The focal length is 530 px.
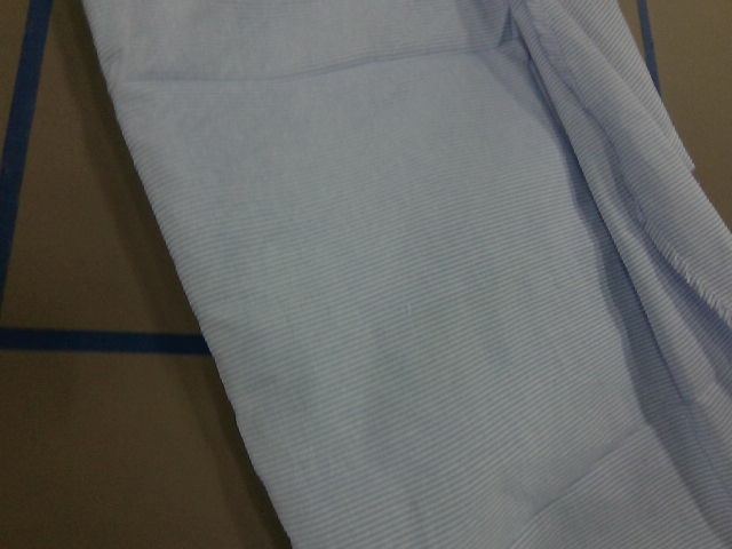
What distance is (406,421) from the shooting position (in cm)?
23.5

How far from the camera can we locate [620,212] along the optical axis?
300 mm

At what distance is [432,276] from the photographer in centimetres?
25.7

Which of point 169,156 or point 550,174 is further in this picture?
point 550,174

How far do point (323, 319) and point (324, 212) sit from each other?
5.1 cm

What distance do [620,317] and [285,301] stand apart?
0.603 ft

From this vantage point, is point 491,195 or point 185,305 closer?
point 185,305

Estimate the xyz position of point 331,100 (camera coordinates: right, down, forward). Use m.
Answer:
(-0.018, -0.089, 0.267)

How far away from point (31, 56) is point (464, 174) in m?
0.223

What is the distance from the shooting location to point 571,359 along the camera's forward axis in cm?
27.1

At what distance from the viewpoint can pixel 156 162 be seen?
0.237 m

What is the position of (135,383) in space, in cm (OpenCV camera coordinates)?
(-10.4, 4.8, 24.1)

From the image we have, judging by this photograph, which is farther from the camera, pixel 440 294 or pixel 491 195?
pixel 491 195

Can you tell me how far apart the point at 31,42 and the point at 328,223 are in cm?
17.3

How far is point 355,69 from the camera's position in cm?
27.9

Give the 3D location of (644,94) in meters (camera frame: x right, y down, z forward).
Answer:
(0.168, -0.111, 0.322)

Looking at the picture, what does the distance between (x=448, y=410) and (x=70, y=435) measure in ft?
0.545

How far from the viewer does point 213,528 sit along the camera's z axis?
23.7cm

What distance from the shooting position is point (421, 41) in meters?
0.297

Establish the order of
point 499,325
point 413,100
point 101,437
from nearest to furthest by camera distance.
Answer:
point 101,437, point 499,325, point 413,100

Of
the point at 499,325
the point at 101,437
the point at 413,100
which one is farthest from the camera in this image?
the point at 413,100

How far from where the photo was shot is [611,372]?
0.279m

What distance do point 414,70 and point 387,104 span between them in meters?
0.031
